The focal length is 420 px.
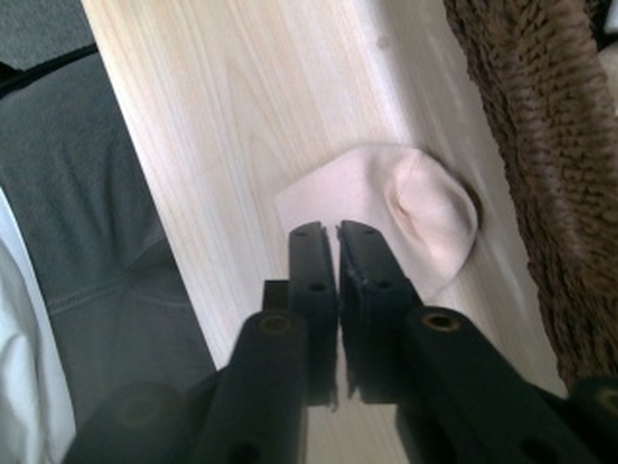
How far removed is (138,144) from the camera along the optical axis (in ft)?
0.796

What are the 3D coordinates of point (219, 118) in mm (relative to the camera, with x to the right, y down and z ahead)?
(-50, -63, 233)

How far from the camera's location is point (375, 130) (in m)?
0.219

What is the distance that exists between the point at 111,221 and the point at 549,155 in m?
0.327

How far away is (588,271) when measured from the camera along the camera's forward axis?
134 millimetres

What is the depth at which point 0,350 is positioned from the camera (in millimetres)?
316

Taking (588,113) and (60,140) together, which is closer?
(588,113)

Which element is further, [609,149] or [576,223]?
[576,223]

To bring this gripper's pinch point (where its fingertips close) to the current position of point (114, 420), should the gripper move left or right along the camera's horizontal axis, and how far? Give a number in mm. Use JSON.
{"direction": "left", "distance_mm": 30}

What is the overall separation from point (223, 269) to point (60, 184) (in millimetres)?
188

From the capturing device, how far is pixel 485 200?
21.2 cm

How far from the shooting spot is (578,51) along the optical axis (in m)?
0.099

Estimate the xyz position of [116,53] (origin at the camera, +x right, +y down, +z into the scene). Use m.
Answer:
(-0.112, -0.104, 0.239)

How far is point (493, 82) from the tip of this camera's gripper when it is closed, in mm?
117

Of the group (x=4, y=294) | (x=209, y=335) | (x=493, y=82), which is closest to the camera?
(x=493, y=82)

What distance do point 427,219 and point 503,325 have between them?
67 mm

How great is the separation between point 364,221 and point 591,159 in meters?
0.124

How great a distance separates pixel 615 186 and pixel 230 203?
179 millimetres

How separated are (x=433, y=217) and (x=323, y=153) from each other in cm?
6.6

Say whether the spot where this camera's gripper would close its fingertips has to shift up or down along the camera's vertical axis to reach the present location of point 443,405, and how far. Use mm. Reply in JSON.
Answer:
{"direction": "down", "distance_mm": 17}

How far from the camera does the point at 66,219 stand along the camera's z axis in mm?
339

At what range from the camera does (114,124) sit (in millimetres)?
331

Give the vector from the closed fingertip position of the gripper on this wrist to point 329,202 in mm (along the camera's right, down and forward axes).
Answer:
(6, -22, 113)

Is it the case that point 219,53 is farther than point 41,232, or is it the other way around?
point 41,232

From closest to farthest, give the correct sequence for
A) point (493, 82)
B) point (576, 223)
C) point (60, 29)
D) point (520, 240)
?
point (576, 223), point (493, 82), point (520, 240), point (60, 29)

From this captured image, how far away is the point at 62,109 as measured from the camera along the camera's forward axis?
0.333m

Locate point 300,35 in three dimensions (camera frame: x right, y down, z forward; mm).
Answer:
(-5, -103, 221)
